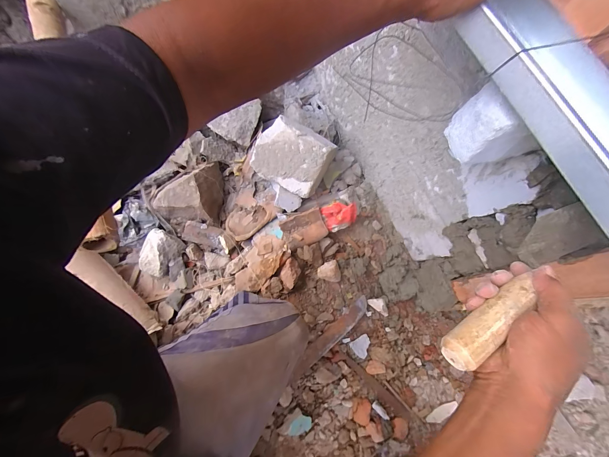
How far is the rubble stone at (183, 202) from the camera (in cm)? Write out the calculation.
Edges: (151, 199), (224, 198)
Actual span ≈ 19.7 cm
Span in the image = √((224 - 151)² + (199 - 198)²) = 73 px
Focal length ≈ 270 px
Depth = focal length · actual span / span in the image = 270 · 19.7 / 73 = 72.9 cm
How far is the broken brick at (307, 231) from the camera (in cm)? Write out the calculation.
Edges: (283, 237), (324, 222)
Actual span ≈ 12.1 cm
Span in the image = √((324 - 283)² + (237 - 222)²) = 44 px
Depth = focal length · actual span / span in the image = 270 · 12.1 / 44 = 74.2 cm
